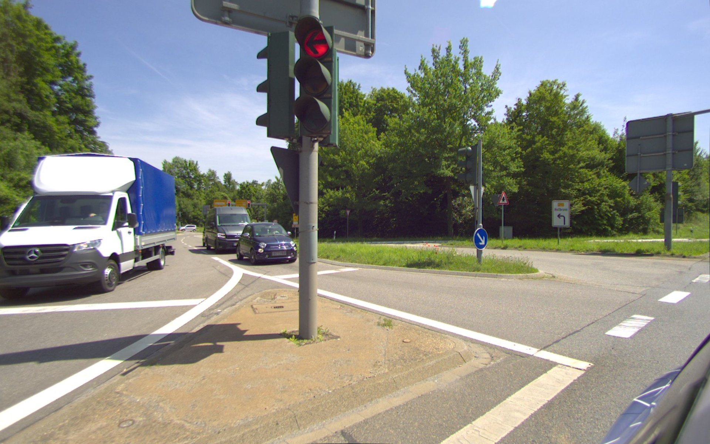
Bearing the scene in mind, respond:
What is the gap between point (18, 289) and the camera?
7556mm

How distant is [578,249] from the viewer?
661 inches

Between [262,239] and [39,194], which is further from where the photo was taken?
[262,239]

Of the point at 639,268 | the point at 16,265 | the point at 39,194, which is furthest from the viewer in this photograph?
the point at 639,268

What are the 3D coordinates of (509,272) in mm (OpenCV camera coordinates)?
(4061, 1332, 9338)

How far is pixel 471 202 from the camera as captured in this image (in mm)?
37322

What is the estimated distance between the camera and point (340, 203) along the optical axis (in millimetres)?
45339

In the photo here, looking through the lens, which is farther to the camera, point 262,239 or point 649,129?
point 649,129

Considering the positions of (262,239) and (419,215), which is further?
(419,215)

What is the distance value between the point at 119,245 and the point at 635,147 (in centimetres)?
2001

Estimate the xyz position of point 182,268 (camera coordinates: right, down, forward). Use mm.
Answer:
(-5648, 1622, 12324)

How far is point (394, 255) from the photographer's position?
39.1ft

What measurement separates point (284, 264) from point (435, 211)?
30490 mm

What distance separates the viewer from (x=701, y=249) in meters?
14.8

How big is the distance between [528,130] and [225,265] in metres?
29.7

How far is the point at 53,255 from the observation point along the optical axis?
713 cm

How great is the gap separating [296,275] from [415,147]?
80.5 ft

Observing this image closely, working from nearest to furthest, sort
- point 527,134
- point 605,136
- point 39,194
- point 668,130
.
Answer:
point 39,194 → point 668,130 → point 527,134 → point 605,136

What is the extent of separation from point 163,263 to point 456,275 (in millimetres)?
10933

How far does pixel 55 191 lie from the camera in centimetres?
832

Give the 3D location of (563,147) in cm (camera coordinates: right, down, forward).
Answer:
(1832, -580, 3154)

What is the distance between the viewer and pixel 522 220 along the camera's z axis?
117 ft

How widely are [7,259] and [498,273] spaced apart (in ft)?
34.1
